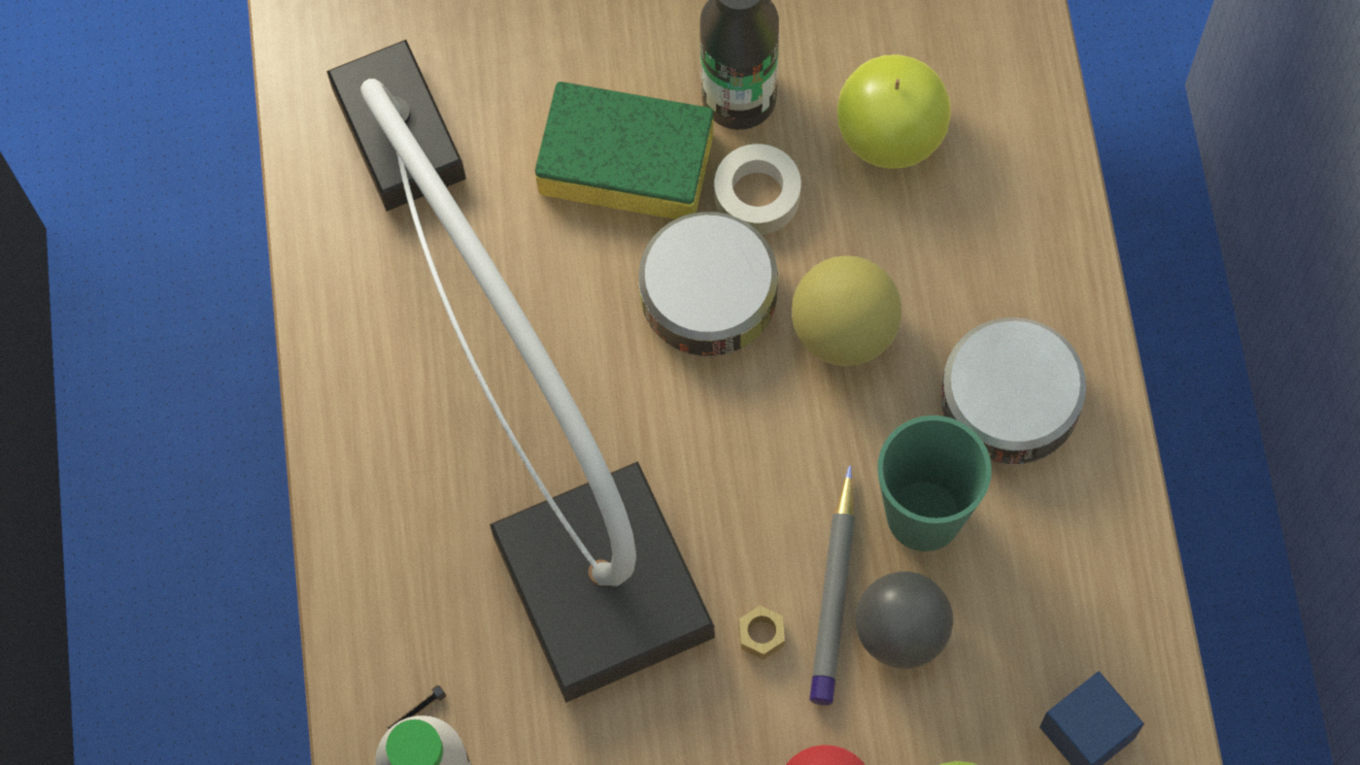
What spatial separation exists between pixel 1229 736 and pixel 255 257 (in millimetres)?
929

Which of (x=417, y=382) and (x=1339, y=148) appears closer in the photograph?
(x=417, y=382)

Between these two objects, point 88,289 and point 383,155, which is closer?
point 383,155

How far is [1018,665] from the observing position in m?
1.594

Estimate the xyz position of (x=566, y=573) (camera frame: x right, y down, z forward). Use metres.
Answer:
(-0.066, 0.112, 1.586)

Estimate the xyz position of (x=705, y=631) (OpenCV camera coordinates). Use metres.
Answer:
(0.015, 0.145, 1.578)

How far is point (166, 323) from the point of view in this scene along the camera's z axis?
235.9 centimetres

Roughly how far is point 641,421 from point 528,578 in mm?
129

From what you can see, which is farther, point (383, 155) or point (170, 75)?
point (170, 75)

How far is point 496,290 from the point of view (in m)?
1.532

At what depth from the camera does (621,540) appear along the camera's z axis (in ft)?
5.008

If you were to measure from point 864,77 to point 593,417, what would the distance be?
0.878ft

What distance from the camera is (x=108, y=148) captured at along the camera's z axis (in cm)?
242.0

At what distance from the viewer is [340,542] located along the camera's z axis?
162.8 cm

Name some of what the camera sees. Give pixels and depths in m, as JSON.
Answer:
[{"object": "nut", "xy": [768, 618], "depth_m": 1.595}, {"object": "can", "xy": [1015, 388], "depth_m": 1.617}]

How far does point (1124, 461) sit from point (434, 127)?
47.3 cm

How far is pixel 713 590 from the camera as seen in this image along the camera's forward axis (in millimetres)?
1613

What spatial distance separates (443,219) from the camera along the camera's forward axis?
61.14 inches
